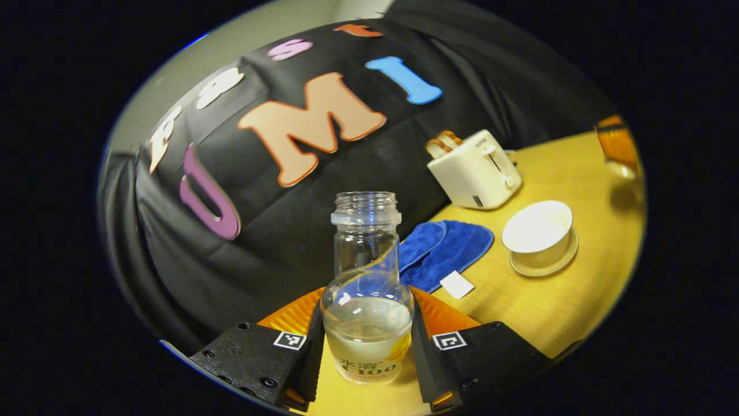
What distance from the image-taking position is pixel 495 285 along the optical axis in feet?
0.568

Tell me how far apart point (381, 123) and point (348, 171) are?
7.28 inches

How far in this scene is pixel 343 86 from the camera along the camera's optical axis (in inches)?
17.17

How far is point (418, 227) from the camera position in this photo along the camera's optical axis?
0.430 m

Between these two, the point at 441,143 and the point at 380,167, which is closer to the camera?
the point at 441,143

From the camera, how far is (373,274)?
0.094m

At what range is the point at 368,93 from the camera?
17.91 inches

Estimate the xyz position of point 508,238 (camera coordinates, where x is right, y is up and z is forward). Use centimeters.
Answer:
(15.3, -3.5, 15.7)

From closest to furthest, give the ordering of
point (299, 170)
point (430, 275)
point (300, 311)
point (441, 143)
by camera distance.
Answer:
point (300, 311) → point (430, 275) → point (441, 143) → point (299, 170)

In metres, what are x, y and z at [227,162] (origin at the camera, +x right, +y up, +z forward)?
(-0.411, 0.160, 0.408)

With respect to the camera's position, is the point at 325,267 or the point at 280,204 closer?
the point at 280,204

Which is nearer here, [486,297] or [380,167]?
[486,297]

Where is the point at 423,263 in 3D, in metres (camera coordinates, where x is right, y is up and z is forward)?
(0.102, -0.110, 0.319)

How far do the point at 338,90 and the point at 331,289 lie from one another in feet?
1.871

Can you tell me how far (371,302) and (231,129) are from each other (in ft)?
2.064

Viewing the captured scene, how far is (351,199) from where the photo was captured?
3.80 inches

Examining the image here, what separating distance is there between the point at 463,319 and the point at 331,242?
17.50 inches

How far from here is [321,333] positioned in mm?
80

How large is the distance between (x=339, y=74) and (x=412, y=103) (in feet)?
0.860

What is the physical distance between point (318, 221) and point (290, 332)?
1.382 feet

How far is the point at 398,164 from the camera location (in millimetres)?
484

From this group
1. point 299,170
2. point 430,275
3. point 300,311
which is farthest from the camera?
point 299,170

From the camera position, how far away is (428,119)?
19.11 inches
